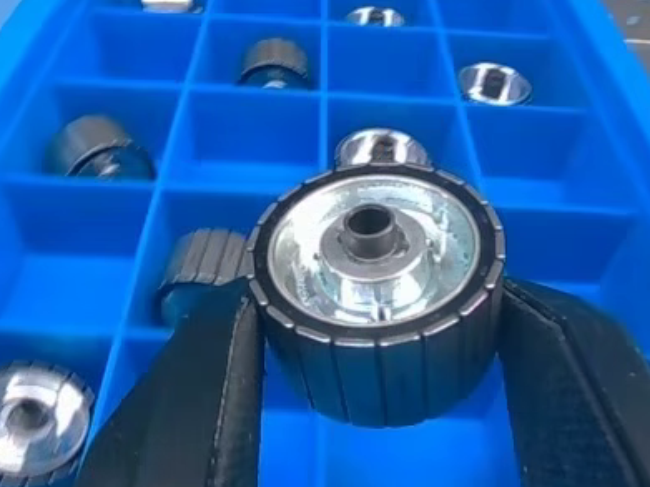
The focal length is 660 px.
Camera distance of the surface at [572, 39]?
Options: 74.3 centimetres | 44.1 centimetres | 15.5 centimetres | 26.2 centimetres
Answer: 26.2 centimetres
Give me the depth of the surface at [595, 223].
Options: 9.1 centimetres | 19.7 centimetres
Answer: 19.7 centimetres
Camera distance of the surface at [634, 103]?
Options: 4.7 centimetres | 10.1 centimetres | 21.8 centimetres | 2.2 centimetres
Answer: 21.8 centimetres
